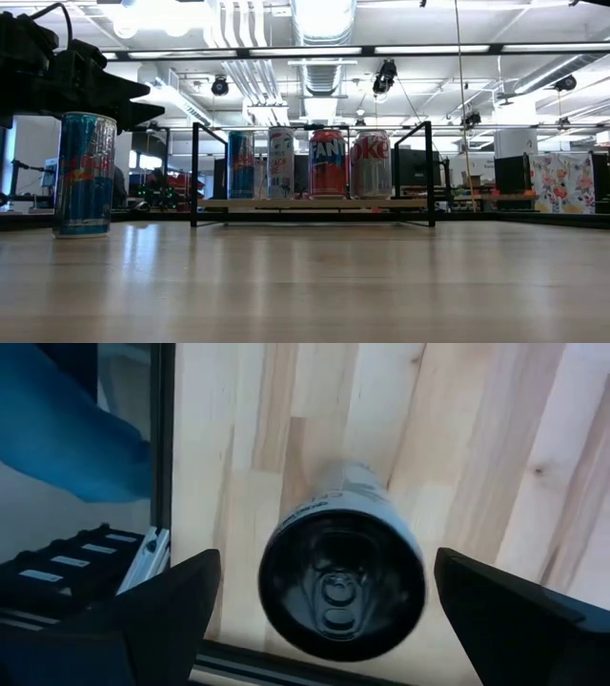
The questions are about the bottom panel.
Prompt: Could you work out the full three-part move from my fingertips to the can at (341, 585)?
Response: Right by 0.1cm; down by 0.1cm; back by 0.9cm

